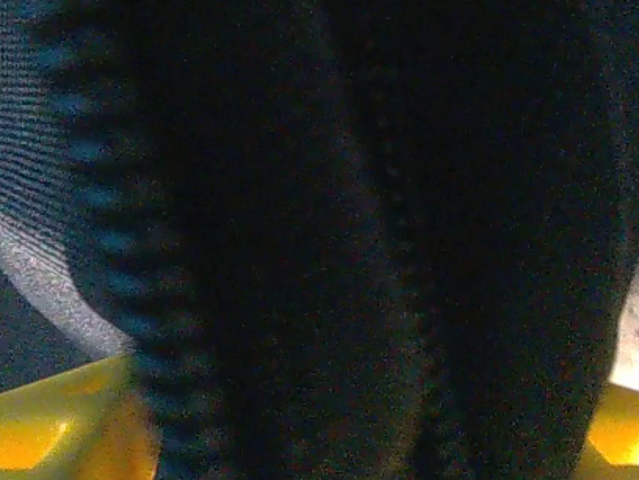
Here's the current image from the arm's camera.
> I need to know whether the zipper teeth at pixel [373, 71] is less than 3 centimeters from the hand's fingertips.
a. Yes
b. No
b
